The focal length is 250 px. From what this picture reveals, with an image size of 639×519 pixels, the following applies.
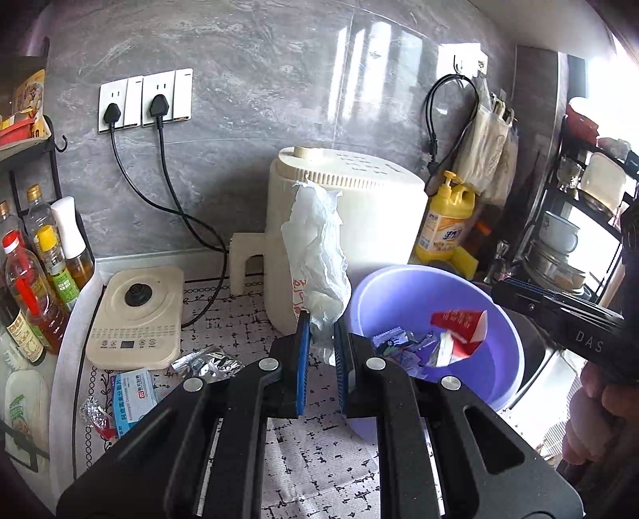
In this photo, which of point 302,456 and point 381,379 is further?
point 302,456

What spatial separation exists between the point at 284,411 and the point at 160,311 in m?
0.364

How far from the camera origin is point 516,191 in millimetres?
527

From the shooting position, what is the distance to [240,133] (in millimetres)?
362

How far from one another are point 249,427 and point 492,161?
0.682 metres

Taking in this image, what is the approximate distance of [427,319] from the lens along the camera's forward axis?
0.986ft

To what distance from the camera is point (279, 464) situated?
20.1 centimetres

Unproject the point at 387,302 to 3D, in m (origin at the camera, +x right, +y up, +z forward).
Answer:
(0.081, -0.055, 0.282)

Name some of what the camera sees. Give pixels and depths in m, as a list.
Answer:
- beige induction cooker (138, 315): 0.309 m
- patterned counter mat (320, 459): 0.213 m
- purple basin (495, 351): 0.211 m
- crumpled white plastic bag (318, 256): 0.113 m

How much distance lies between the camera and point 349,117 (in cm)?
40.9

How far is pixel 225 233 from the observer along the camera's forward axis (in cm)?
45.2

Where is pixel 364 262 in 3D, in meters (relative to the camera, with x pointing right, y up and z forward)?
(0.054, -0.008, 0.284)

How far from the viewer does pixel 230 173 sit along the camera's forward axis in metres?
0.394

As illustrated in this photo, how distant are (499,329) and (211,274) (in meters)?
0.490

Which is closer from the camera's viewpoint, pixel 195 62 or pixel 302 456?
pixel 302 456

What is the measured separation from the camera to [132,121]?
26.5 centimetres

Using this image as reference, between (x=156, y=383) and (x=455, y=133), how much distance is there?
785 mm

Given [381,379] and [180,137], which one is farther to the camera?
[180,137]
